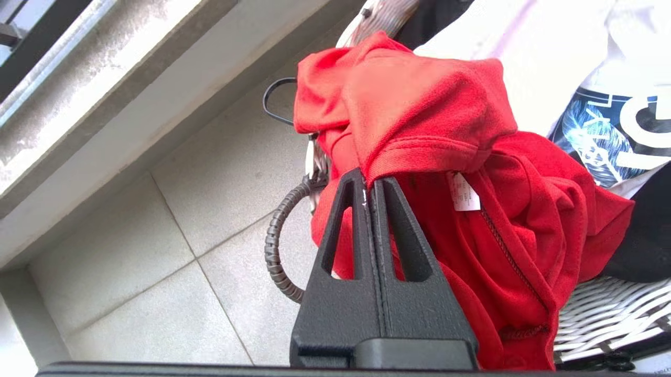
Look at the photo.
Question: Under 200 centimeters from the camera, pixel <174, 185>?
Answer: Yes.

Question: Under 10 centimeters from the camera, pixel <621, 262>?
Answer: No.

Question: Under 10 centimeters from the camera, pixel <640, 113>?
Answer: No.

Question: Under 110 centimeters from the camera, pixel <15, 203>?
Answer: Yes.

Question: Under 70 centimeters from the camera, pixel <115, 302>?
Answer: No.

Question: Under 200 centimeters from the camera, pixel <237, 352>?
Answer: Yes.

